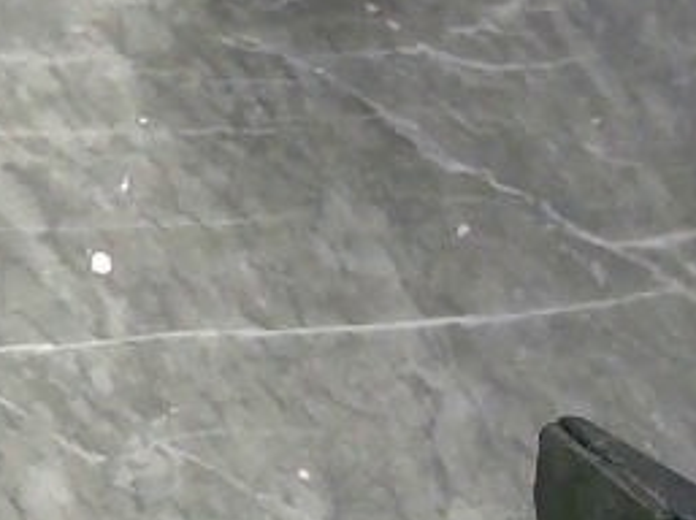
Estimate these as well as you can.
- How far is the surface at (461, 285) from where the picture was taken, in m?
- About 0.386 m
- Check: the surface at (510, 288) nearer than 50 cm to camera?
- Yes
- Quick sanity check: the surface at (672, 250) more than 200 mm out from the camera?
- Yes
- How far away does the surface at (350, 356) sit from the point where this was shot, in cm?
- About 36.7 cm
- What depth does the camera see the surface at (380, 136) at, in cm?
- About 39.6 cm
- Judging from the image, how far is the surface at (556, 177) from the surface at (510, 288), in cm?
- About 5.0 cm
